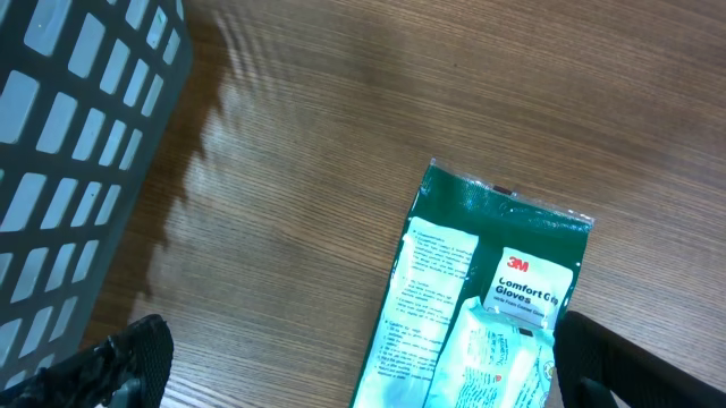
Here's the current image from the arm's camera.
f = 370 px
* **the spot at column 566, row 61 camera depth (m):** 0.297
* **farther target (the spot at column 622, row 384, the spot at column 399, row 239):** spot at column 399, row 239
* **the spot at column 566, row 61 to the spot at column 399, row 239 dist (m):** 0.199
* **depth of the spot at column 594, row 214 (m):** 0.290
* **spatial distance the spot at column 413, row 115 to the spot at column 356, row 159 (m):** 0.057
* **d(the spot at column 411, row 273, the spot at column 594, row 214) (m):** 0.156
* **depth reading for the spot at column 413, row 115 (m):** 0.289
